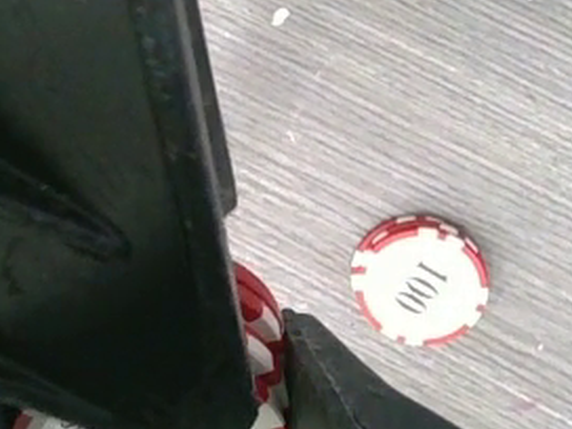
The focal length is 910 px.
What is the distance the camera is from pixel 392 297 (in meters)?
0.295

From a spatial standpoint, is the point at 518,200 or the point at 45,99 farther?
the point at 518,200

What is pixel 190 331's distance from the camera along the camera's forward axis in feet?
0.349

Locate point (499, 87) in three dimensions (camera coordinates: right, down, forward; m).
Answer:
(0.061, -0.037, 0.276)

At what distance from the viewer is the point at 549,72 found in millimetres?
274

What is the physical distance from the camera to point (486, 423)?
12.52 inches

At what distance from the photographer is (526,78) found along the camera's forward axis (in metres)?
0.275

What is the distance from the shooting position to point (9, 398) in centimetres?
10.0

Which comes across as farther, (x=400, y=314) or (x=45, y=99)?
(x=400, y=314)

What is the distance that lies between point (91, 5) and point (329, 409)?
0.049 meters

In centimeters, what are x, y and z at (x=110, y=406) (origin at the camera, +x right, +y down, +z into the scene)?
(-2.1, 2.3, 10.8)

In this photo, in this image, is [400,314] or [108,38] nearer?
[108,38]

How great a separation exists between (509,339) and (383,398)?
8.37 inches

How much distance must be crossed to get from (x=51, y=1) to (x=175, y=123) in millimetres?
18

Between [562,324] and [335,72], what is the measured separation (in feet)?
0.355

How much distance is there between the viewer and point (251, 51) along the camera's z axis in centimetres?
28.2

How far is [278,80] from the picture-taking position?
0.285m

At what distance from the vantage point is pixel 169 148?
93mm

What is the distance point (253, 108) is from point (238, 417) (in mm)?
183

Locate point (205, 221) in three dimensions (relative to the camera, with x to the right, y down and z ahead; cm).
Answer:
(-0.9, 0.1, 9.9)

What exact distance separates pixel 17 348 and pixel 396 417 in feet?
0.139
